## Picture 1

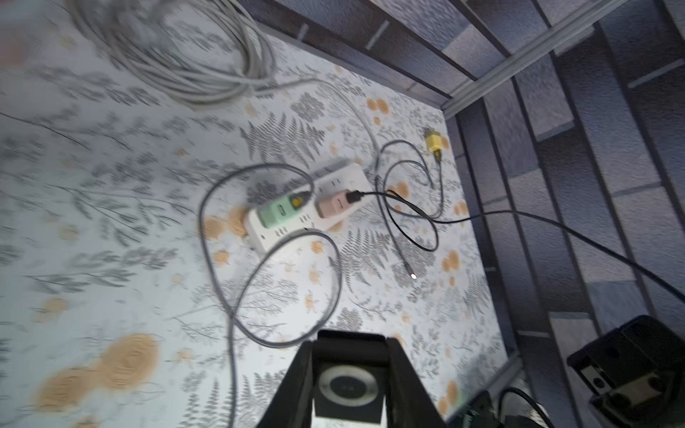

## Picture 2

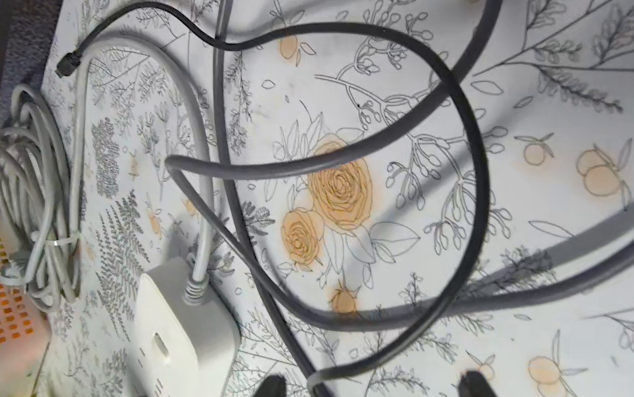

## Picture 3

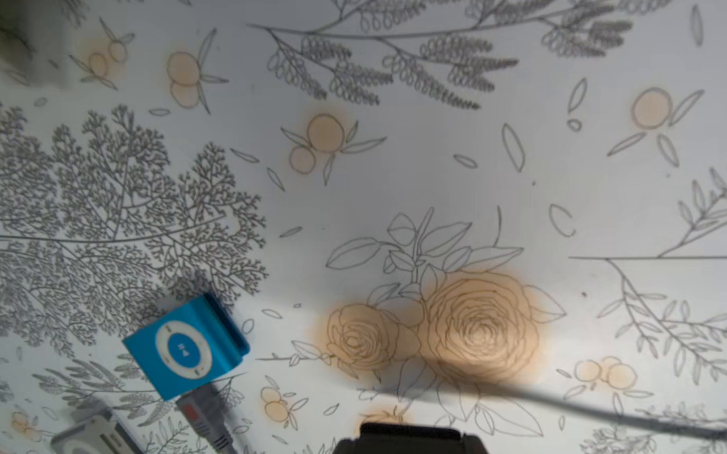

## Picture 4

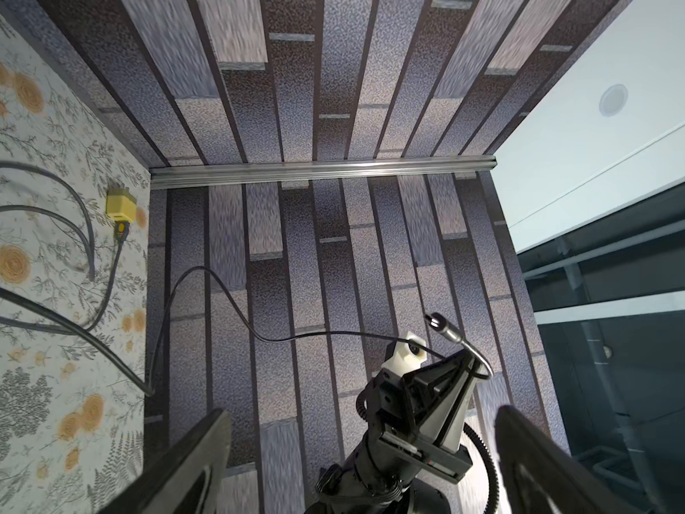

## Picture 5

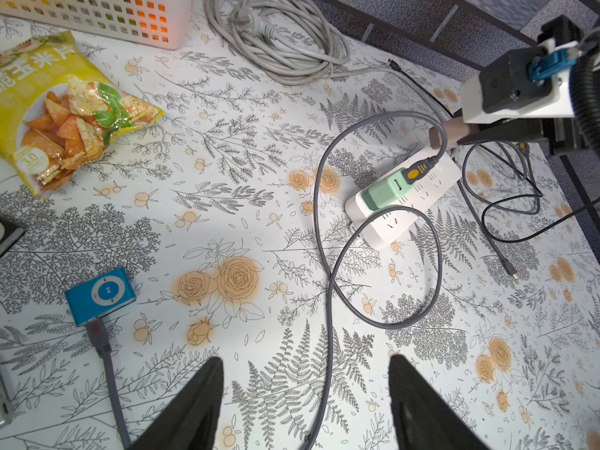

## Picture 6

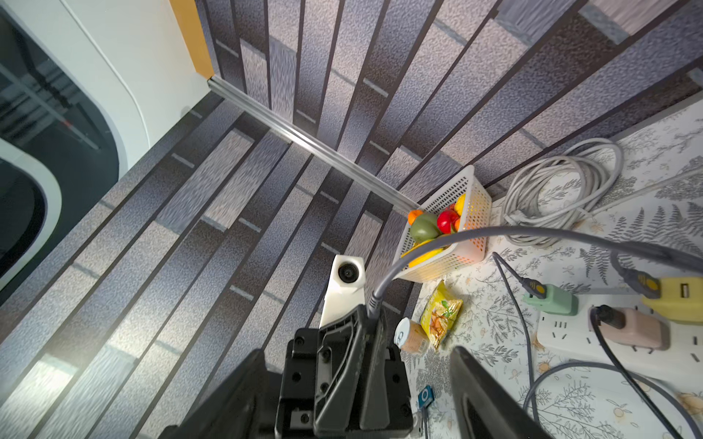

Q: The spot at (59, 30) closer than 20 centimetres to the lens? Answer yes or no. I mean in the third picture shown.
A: yes
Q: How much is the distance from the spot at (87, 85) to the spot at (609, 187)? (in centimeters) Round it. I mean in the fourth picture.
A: 215 centimetres
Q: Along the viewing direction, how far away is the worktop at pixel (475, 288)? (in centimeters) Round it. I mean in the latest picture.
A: The depth is 57 centimetres.
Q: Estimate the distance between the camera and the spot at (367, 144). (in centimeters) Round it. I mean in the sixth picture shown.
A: Roughly 80 centimetres from the viewpoint.
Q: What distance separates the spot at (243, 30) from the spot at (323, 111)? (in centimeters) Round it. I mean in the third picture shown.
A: Roughly 3 centimetres.
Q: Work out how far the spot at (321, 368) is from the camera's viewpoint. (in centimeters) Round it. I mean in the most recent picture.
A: Approximately 19 centimetres.
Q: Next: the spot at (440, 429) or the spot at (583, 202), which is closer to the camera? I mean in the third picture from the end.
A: The spot at (440, 429) is closer.
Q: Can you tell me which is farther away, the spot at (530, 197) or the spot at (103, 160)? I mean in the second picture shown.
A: the spot at (103, 160)
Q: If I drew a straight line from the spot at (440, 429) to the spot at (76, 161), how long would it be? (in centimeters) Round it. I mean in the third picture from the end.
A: Best guess: 58 centimetres.
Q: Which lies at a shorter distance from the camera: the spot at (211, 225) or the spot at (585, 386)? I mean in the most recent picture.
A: Pretty sure it's the spot at (585, 386).
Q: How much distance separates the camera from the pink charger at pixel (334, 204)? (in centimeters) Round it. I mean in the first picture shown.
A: It's roughly 34 centimetres from the lens.
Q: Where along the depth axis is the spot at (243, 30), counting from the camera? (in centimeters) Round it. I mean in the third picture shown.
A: 11 centimetres from the camera.
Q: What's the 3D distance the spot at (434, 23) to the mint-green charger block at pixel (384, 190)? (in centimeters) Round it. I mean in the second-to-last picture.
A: Just about 48 centimetres.
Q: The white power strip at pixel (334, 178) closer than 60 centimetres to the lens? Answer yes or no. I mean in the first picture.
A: yes
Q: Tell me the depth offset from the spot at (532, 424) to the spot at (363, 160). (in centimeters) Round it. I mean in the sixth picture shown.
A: The spot at (363, 160) is farther by 81 centimetres.
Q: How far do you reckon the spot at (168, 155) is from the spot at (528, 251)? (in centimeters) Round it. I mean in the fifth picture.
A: approx 60 centimetres
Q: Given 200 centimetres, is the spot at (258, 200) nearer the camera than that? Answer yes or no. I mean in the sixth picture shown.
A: yes
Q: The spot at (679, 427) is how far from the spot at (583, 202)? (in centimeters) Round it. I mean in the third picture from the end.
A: My estimate is 169 centimetres.
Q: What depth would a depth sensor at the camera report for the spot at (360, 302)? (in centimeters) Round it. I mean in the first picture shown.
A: Estimated at 41 centimetres.
